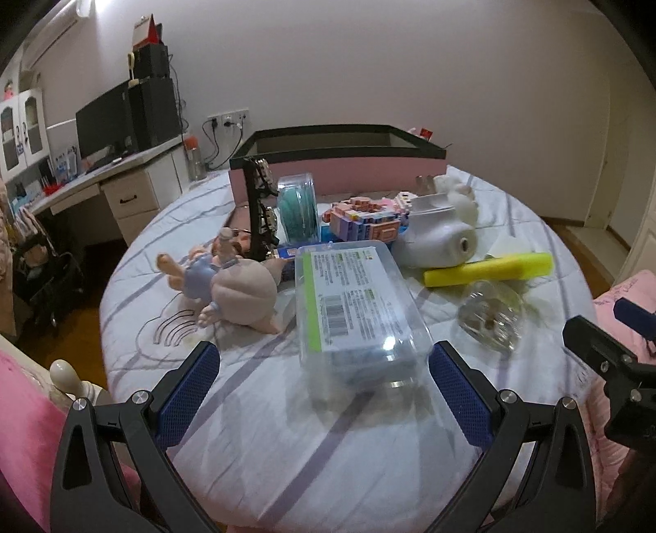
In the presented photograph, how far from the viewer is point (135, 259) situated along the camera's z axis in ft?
0.681

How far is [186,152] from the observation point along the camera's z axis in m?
1.118

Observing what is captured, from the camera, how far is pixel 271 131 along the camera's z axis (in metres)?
0.432

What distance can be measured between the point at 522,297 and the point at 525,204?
219.2cm

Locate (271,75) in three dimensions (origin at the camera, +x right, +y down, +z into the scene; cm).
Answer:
(-26.3, -102.1, 101.6)

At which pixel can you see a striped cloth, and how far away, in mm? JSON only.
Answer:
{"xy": [328, 451], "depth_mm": 88}

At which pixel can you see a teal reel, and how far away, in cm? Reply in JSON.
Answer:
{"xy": [297, 209], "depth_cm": 19.4}

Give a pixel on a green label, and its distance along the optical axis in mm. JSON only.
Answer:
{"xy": [352, 303], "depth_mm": 114}

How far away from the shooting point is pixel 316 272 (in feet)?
0.433

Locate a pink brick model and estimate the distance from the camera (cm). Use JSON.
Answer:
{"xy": [364, 217], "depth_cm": 16.6}

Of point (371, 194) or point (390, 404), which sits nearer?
point (390, 404)

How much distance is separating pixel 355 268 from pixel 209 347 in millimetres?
82

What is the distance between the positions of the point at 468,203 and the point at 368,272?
136 mm

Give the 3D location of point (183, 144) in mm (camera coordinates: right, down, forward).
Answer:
(-738, -671, 1077)

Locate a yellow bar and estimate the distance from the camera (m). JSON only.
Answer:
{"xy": [487, 270], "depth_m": 0.140}

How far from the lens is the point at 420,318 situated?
0.104 metres

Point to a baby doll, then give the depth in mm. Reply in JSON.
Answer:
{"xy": [230, 282], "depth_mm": 130}

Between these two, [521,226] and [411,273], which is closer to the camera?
[411,273]

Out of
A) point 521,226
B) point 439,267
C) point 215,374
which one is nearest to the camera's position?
point 215,374

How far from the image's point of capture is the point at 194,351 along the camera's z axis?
3.71 inches

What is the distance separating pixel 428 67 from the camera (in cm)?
99.4

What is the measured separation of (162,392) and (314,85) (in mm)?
1433

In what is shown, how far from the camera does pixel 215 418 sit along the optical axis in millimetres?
99
